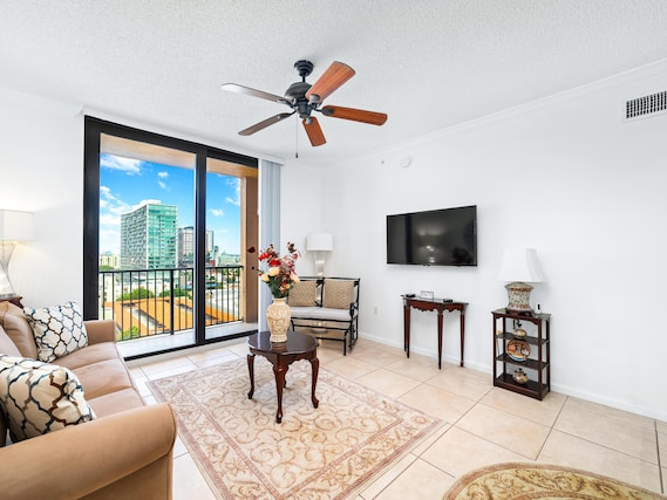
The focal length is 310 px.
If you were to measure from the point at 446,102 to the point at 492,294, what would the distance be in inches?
79.3

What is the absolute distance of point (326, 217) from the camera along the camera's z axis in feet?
17.0

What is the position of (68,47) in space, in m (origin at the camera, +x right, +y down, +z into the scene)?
(-1.87, -1.42, 2.06)

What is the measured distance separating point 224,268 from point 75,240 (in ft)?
7.84

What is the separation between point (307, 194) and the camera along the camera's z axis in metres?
5.10

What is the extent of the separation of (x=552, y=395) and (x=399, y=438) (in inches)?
66.0

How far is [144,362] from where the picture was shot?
3.42 m

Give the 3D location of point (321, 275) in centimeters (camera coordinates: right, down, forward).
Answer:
(-21, 42, 496)

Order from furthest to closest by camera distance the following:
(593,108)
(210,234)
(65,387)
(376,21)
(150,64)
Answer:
(210,234) → (593,108) → (150,64) → (376,21) → (65,387)

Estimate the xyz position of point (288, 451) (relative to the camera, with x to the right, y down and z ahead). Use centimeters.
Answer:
(-29, 130, 197)

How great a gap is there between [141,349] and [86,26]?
342 cm

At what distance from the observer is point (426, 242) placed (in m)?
3.81

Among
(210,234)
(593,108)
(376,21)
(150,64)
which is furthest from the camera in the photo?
(210,234)

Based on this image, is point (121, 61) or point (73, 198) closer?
point (121, 61)

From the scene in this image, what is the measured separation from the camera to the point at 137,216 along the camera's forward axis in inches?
175

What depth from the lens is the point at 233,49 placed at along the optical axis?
215 centimetres

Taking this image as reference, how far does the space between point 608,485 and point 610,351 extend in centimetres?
129

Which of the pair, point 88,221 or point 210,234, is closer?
point 88,221

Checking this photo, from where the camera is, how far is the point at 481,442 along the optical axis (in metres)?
2.15

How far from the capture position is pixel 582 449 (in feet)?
6.93

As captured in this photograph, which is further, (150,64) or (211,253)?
(211,253)

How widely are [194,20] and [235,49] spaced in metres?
0.33

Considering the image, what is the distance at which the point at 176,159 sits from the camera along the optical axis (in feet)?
14.3
